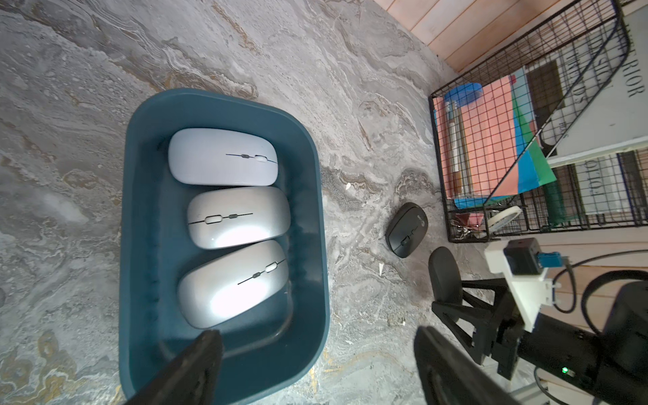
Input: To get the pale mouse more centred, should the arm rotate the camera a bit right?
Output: No.
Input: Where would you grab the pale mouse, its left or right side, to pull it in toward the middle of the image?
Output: Right.
